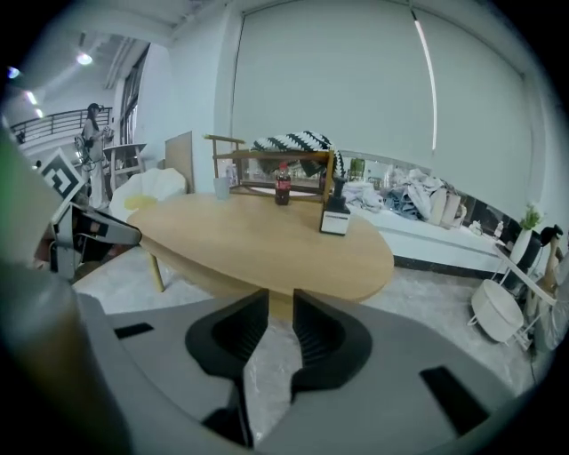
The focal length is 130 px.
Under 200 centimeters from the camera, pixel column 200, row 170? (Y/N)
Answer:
Y
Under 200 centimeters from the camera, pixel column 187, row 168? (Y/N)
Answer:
Y
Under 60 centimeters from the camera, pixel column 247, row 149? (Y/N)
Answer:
N
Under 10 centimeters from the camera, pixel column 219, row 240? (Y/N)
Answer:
N
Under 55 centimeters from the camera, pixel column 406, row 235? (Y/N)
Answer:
N
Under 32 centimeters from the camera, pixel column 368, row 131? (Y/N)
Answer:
N
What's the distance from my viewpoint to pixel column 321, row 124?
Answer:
It's 84.8 centimeters away.
